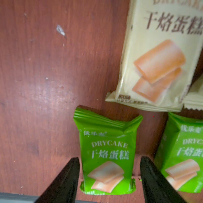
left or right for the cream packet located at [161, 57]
right
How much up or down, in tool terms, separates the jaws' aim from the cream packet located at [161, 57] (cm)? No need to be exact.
8 cm up
